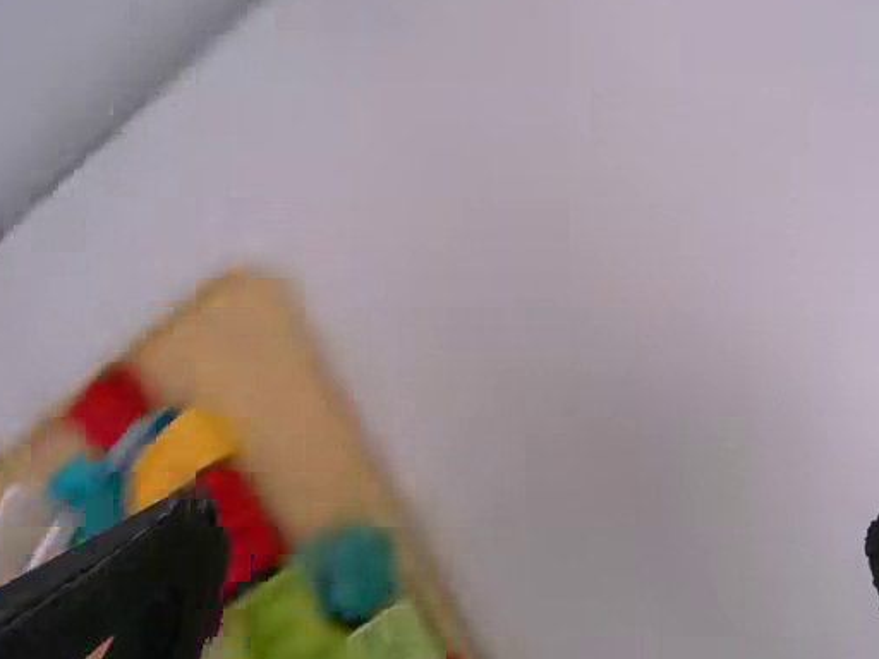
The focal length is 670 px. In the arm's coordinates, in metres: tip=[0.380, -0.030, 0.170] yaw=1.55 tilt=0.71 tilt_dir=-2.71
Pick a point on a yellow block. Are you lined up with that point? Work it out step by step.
Yellow block: pixel (181, 452)
Where the gripper would land, going straight down: (710, 442)
Gap right in the image ~ -0.260 m
Gap up in the image ~ -0.008 m
Image right, in the arm's axes = (cos(yaw), sin(yaw)) = (cos(1.55), sin(1.55)) = (0.021, 1.000)
Image up, in the arm's axes = (-sin(yaw), cos(yaw)) = (-1.000, 0.021)
Move = gap right * image right + gap up * image up = -0.260 * (0.021, 1.000) + (-0.008) * (-1.000, 0.021) = (0.003, -0.260) m
New position = tip + move = (0.380, -0.030) + (0.003, -0.260) = (0.383, -0.290) m
Distance to move = sqrt(0.003**2 + (-0.260)**2) = 0.260 m
Lined up (within 0.02 m)? 0.260 >= 0.02, so no
